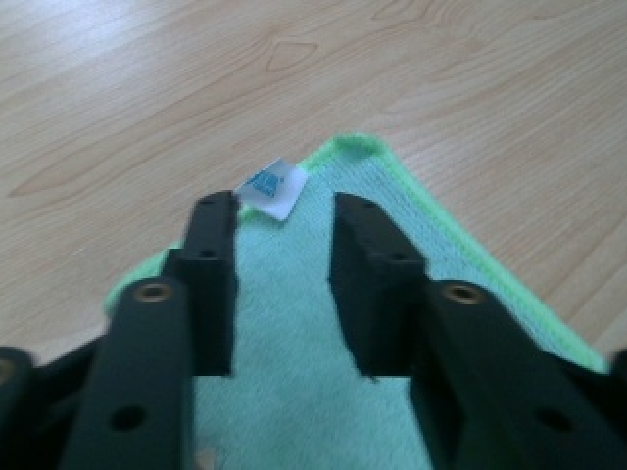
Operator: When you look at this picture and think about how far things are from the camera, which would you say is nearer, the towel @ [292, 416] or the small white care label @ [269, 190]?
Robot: The towel is in front.
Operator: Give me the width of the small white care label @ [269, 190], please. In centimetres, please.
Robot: About 1.9 centimetres, judging by the image.
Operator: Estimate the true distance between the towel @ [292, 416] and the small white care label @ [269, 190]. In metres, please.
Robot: Looks like 0.082 metres.
